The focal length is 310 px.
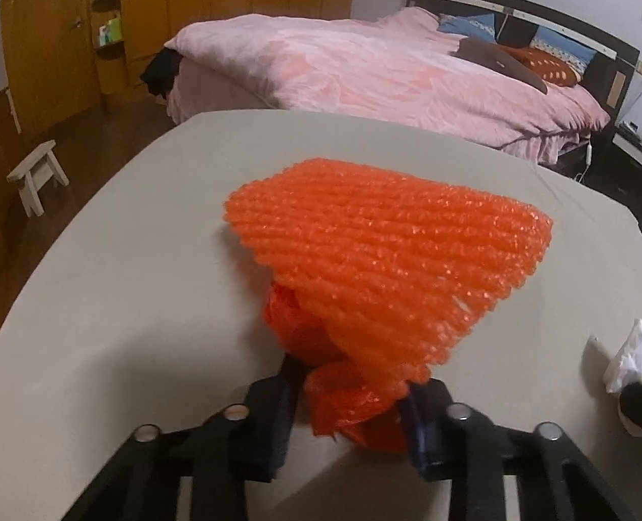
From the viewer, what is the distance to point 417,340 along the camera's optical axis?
0.072m

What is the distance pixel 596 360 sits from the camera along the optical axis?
0.391ft

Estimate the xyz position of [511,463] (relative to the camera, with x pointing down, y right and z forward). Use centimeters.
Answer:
(5.2, 4.8, 5.6)

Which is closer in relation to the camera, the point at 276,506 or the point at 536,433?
the point at 536,433

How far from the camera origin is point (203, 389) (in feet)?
0.380

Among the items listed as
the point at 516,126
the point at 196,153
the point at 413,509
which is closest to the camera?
the point at 413,509

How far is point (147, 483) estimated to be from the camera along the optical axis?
4.8 cm

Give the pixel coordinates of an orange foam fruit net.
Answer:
(387,252)

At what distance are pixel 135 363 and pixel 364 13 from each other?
140.87 inches

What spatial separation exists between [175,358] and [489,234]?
0.436 ft

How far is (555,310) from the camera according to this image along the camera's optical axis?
145mm

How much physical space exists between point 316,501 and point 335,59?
0.538m

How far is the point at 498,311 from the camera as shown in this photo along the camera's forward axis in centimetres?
14.4

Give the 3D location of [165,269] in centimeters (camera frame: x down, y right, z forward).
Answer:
(0.4, -8.8, 16.0)

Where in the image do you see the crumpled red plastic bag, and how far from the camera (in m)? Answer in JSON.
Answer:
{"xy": [341, 409], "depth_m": 0.083}

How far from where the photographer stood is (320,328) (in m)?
0.092

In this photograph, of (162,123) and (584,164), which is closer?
(584,164)

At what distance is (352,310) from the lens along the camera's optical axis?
82 millimetres

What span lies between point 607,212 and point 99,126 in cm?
273.8
